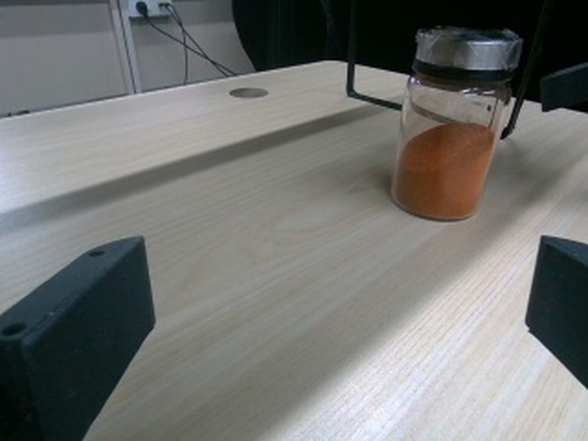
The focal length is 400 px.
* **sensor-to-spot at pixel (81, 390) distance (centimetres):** 8.0
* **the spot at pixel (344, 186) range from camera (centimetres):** 34.8
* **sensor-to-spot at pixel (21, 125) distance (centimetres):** 46.4
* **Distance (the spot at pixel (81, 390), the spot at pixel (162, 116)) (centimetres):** 46.4
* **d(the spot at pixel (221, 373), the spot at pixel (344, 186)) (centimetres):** 20.7
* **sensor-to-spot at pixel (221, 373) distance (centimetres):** 18.5
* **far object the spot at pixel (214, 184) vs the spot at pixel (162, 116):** spot at pixel (162, 116)
